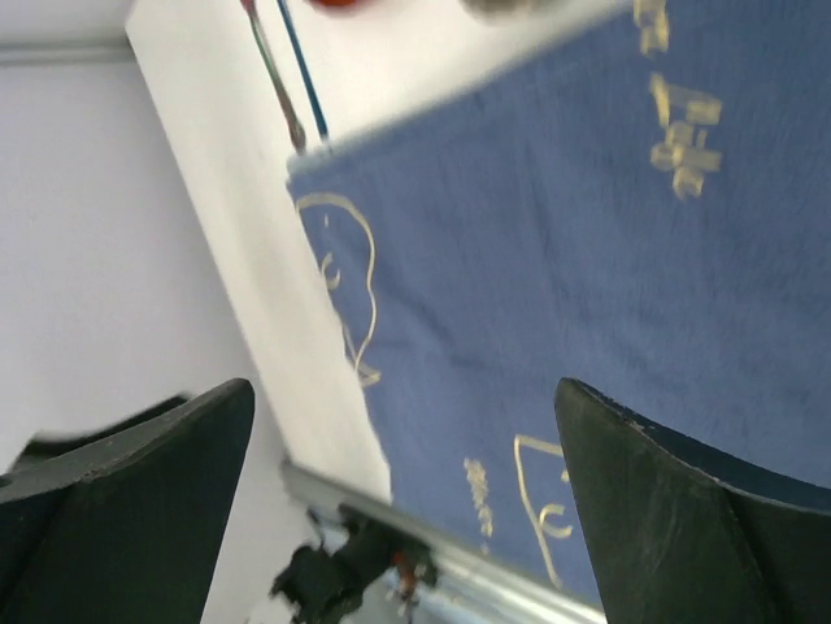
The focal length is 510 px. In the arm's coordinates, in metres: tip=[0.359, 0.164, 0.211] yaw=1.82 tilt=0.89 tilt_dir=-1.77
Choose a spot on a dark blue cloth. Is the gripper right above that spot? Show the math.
Dark blue cloth: at (526, 254)
Where the gripper would land: (686, 228)
Offset right in the picture ≈ -0.095 m
Offset up in the picture ≈ -0.046 m
Picture right, in the arm's axes = (cos(yaw), sin(yaw)) = (cos(1.82), sin(1.82)) = (-0.247, 0.969)
Picture up, in the arm's axes = (-sin(yaw), cos(yaw)) = (-0.969, -0.247)
Move = offset right * picture right + offset up * picture up = -0.095 * (-0.247, 0.969) + (-0.046) * (-0.969, -0.247) = (0.068, -0.081) m
Goal = tip + move = (0.359, 0.164) + (0.068, -0.081) = (0.427, 0.083) m
Distance to move = sqrt(0.068^2 + (-0.081)^2) = 0.106 m
Lined up (within 0.02 m)? 0.106 >= 0.02, so no
